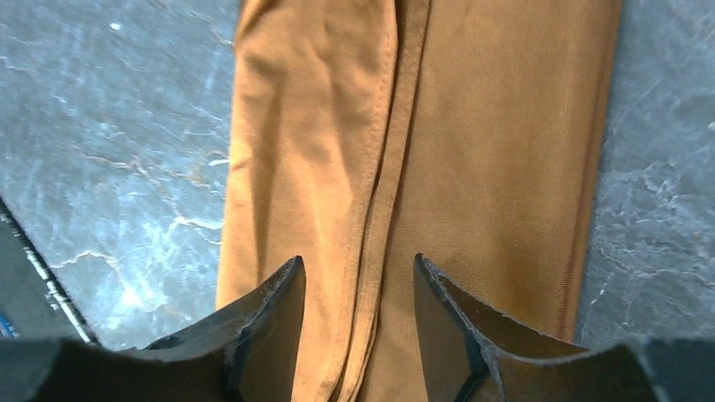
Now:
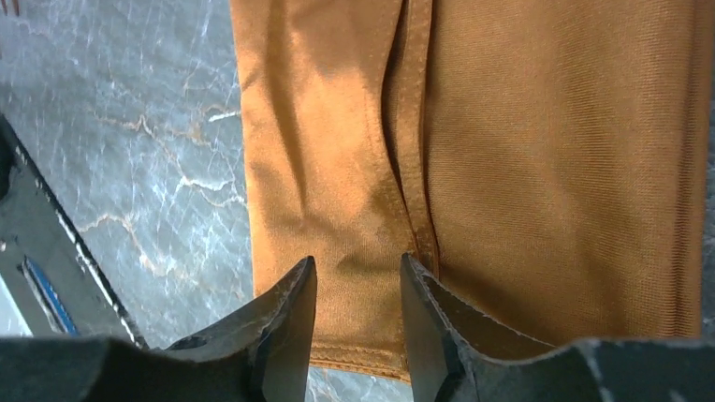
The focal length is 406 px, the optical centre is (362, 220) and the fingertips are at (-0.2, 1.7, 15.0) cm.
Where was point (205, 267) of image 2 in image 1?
[199, 302]
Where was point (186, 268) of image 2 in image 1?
[178, 304]
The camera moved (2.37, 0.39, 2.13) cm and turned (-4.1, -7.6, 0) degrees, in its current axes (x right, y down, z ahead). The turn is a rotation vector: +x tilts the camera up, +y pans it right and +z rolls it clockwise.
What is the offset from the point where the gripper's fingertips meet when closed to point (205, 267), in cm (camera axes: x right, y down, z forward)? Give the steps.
Same point in image 1: (199, 302)
Lens distortion: small
Corrected for the turn = (199, 302) rotated by (4.1, 7.6, 0) degrees = (260, 269)
Parallax in x = 260 - 205 = 55 px
Pixels from centre = 260 - 362 = -102 px
Depth = (focal length * move right - pixels from centre * move ahead) / parallax = (406 * 2.37 - (-102) * 2.13) / 55 = (962.22 - (-217.26)) / 55 = 1179.48 / 55 = 21.4 cm
Right of the camera = (x - centre x) * depth / focal length = (205 - 362) * 21.4 / 406 = -8.3 cm
Down from the camera = (y - centre y) * depth / focal length = (267 - 220) * 21.4 / 406 = 2.5 cm
Offset = (right, down, depth) - fingertips = (-8.3, 2.5, 21.4) - (-0.2, 1.7, 15.0) = (-8.1, 0.8, 6.4) cm
Between the fingers? no
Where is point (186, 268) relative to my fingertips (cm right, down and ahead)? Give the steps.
Same point in image 1: (178, 304)
Lens distortion: small
Corrected for the turn = (178, 304) rotated by (4.1, 7.6, 0) degrees = (241, 271)
Parallax in x = 241 - 186 = 55 px
Pixels from centre = 241 - 362 = -121 px
Depth = (focal length * move right - pixels from centre * move ahead) / parallax = (406 * 2.37 - (-121) * 2.13) / 55 = (962.22 - (-257.73)) / 55 = 1219.95 / 55 = 22.2 cm
Right of the camera = (x - centre x) * depth / focal length = (186 - 362) * 22.2 / 406 = -9.6 cm
Down from the camera = (y - centre y) * depth / focal length = (268 - 220) * 22.2 / 406 = 2.6 cm
Offset = (right, down, depth) - fingertips = (-9.6, 2.6, 22.2) - (-0.2, 1.7, 15.0) = (-9.4, 0.9, 7.2) cm
Between the fingers? no
